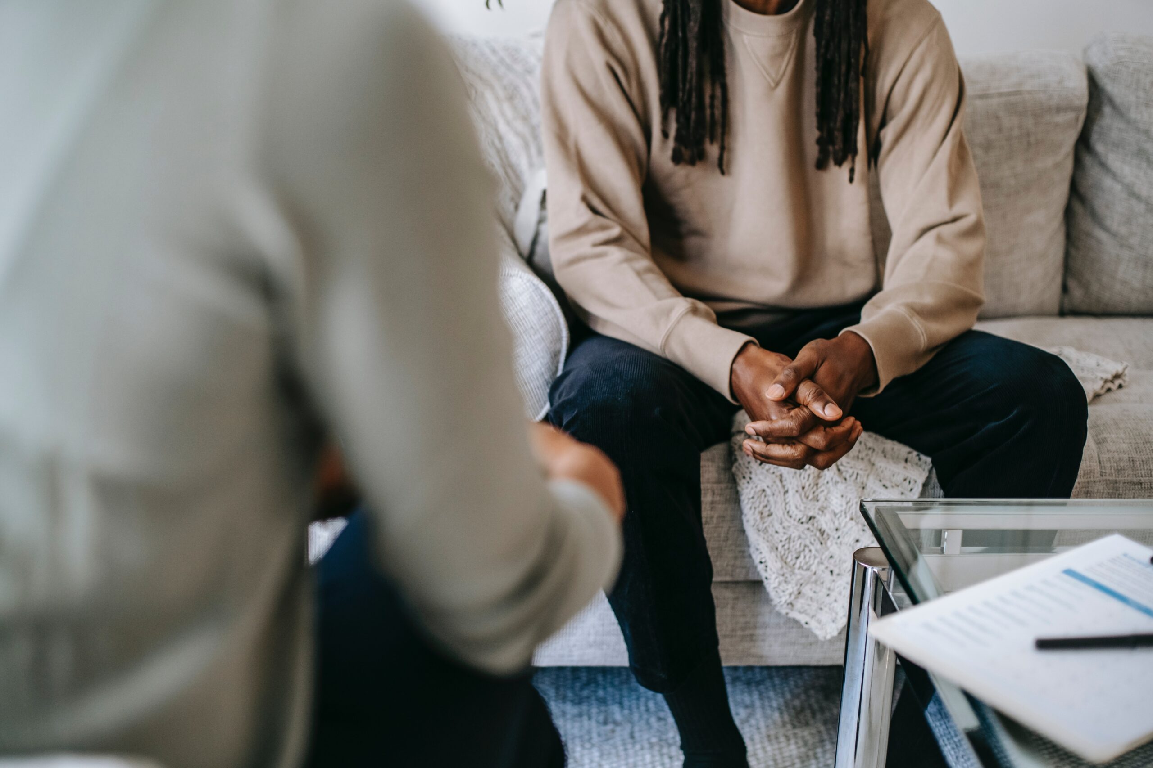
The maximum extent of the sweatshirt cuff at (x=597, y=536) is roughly 0.08 m.
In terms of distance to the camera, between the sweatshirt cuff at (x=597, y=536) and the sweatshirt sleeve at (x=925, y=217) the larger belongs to the sweatshirt sleeve.
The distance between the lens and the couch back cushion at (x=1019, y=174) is 1.76 m.
